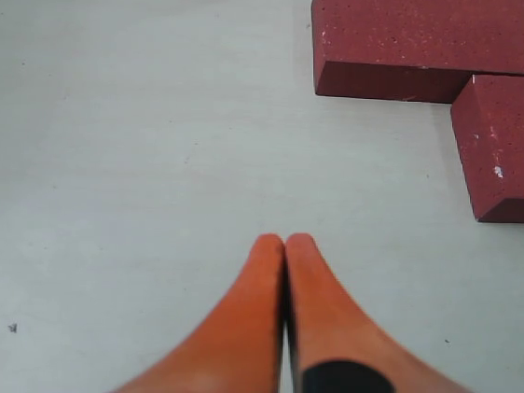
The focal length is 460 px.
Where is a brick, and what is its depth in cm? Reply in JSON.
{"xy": [516, 124], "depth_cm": 37.8}
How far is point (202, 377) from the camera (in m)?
0.061
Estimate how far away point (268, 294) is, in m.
0.086
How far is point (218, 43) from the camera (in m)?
0.453
